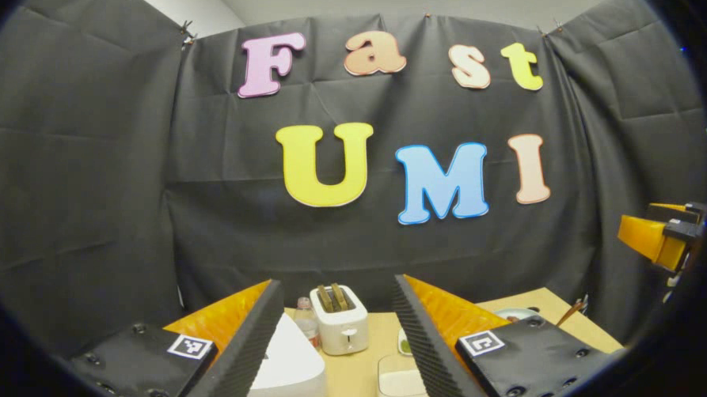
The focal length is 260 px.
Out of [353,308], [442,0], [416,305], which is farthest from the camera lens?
[442,0]

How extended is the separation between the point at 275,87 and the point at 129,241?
902 millimetres

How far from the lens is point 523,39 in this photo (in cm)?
76.9

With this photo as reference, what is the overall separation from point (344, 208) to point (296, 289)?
42.4cm

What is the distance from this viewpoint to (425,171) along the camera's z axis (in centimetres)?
86.8

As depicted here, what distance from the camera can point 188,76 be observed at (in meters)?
0.841

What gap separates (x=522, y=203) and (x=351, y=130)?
0.765 metres

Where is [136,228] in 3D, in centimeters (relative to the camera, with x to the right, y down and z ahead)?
(-81.8, 16.9, 70.3)

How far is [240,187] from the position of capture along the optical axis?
2.908 ft

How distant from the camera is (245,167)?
0.883 metres

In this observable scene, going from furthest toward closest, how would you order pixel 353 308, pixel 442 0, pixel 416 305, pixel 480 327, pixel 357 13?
pixel 442 0 → pixel 357 13 → pixel 353 308 → pixel 416 305 → pixel 480 327

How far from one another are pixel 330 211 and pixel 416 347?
0.800 meters

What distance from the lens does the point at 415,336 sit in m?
0.108

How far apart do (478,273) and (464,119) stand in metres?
0.699

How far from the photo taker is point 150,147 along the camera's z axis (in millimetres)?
775

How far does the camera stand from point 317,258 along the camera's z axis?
922mm

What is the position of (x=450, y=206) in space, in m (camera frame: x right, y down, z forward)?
(0.360, 0.042, 0.891)

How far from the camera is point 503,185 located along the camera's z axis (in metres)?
0.865

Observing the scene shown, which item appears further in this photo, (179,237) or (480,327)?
(179,237)

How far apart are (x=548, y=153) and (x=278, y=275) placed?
125.4cm

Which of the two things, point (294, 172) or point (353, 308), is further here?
point (294, 172)

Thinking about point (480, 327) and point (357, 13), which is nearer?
point (480, 327)

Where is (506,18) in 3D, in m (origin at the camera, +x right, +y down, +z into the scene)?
(1.660, -1.991, 1.594)
